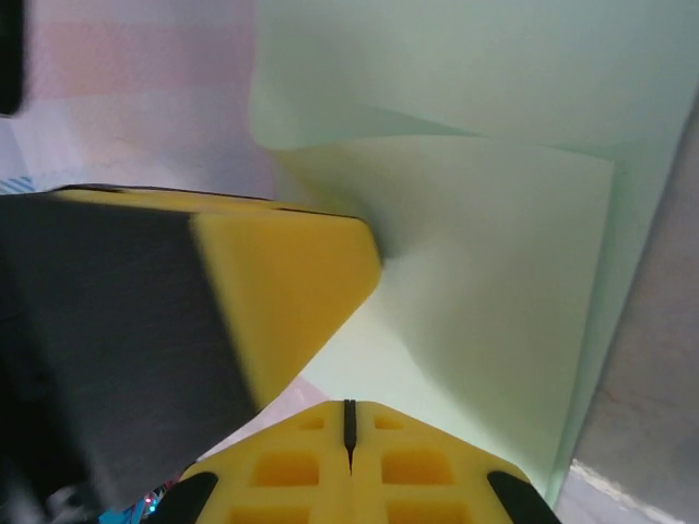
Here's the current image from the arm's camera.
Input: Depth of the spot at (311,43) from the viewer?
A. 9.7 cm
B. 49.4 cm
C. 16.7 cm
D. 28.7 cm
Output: A.
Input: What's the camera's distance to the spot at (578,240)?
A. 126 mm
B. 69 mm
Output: B.
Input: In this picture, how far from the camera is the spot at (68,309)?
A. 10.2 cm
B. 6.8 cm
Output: B.
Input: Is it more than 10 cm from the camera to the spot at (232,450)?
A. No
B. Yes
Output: A.
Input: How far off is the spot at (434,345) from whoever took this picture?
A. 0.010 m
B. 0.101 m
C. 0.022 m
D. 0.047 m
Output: B.
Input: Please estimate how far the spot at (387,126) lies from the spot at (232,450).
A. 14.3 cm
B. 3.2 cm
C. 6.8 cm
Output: C.
